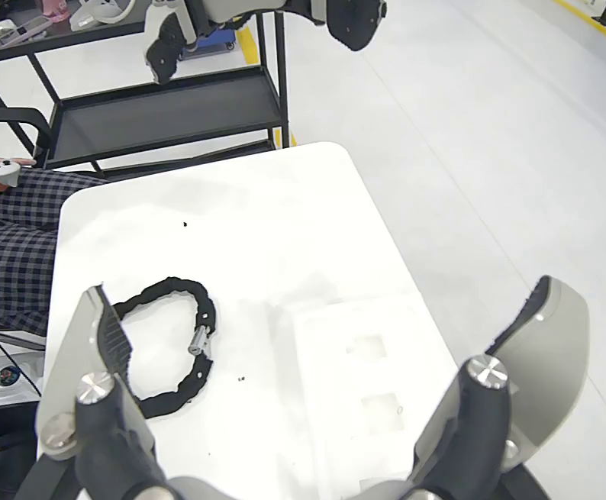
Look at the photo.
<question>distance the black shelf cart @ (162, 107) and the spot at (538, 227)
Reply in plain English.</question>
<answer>Somewhere around 1.48m.</answer>
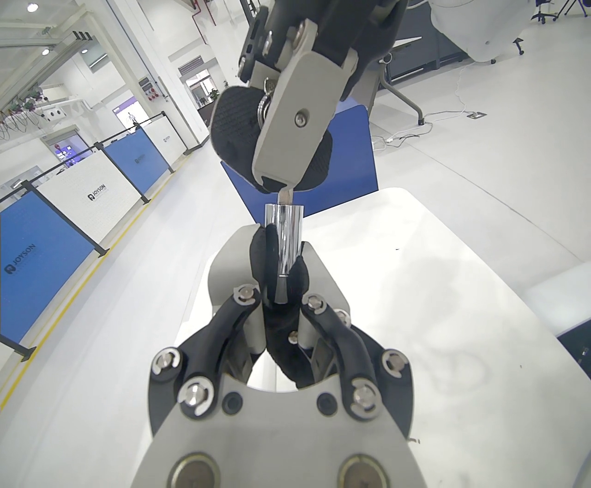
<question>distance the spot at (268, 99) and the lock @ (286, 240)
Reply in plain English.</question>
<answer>Somewhere around 0.06m.</answer>
